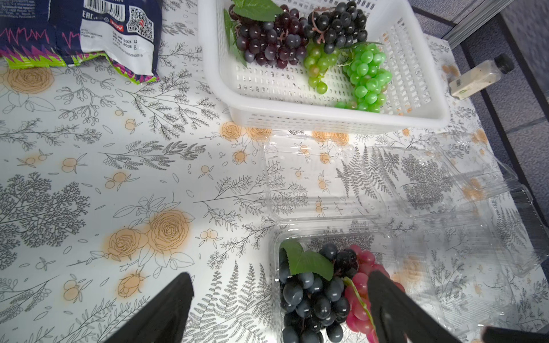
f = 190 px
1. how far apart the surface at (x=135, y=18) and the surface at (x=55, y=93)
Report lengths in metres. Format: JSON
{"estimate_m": 0.122}
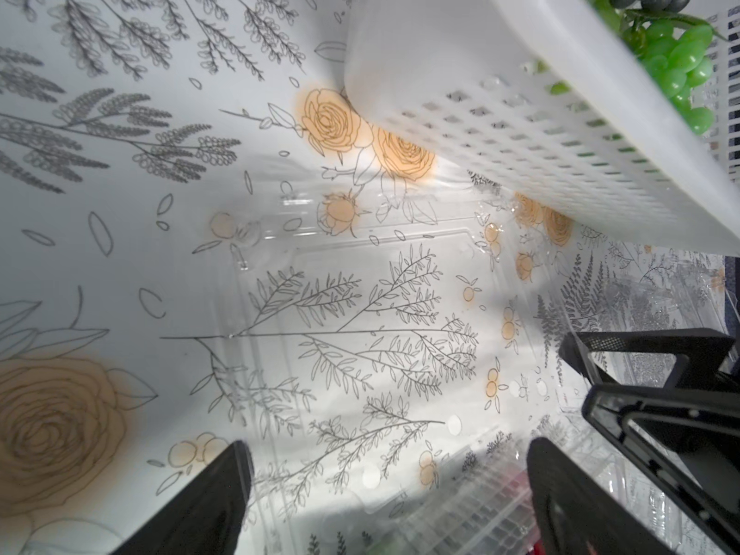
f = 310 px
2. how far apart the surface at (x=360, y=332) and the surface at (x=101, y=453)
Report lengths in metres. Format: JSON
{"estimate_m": 0.096}
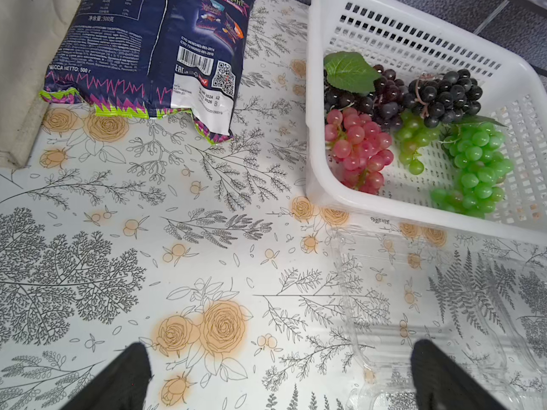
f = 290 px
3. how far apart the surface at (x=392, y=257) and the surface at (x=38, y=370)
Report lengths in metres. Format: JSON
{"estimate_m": 0.347}
